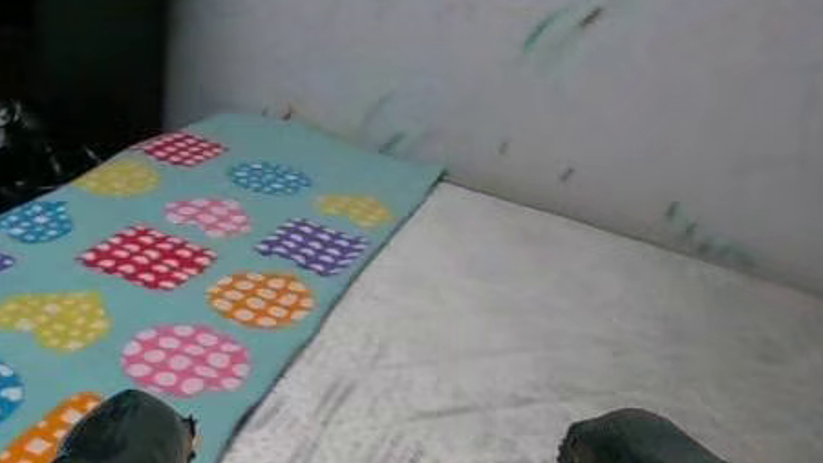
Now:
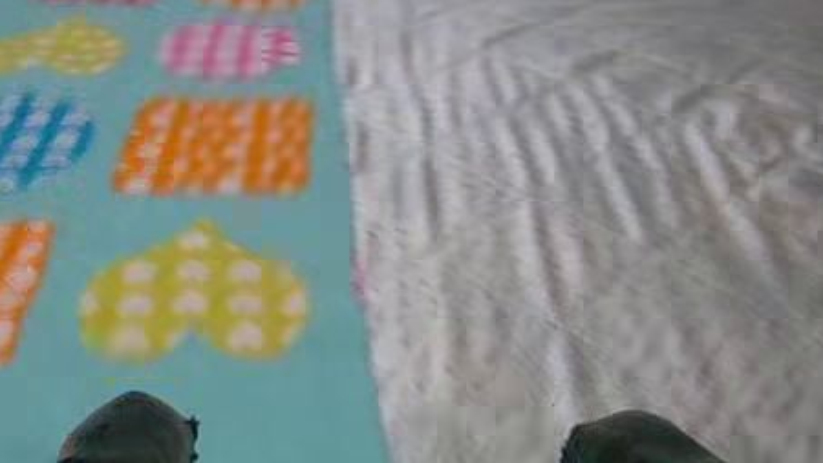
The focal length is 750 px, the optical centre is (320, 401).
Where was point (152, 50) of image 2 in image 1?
[126, 341]
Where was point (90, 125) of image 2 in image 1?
[17, 404]
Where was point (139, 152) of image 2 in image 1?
[28, 445]
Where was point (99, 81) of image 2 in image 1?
[62, 360]
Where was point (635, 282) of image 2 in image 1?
out of view
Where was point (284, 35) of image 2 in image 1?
[243, 356]
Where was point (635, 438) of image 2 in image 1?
on the gripper
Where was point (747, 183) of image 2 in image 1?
out of view
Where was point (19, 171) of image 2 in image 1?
out of view
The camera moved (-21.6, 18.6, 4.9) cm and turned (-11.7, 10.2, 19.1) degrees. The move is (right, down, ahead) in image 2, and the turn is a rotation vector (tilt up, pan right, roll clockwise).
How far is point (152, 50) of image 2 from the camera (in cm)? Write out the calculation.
Same point in image 1: (126, 341)
Lens distortion: small
Corrected for the turn = (126, 341) rotated by (11.7, -10.2, -19.1) degrees = (-68, 274)
Disparity in y = 274 - 50 = 224 px
Pixels from centre = 274 - 401 = -127 px
Depth = (focal length * move down - pixels from centre * move ahead) / disparity = (750 * 18.6 - (-127) * 4.9) / 224 = (13950 - (-622.3)) / 224 = 14572.3 / 224 = 65.1 cm
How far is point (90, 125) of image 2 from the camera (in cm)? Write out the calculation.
Same point in image 1: (17, 404)
Lens distortion: small
Corrected for the turn = (17, 404) rotated by (11.7, -10.2, -19.1) degrees = (-159, 378)
Disparity in y = 378 - 125 = 253 px
Pixels from centre = 378 - 401 = -23 px
Depth = (focal length * move down - pixels from centre * move ahead) / disparity = (750 * 18.6 - (-23) * 4.9) / 253 = (13950 - (-112.7)) / 253 = 14062.7 / 253 = 55.6 cm
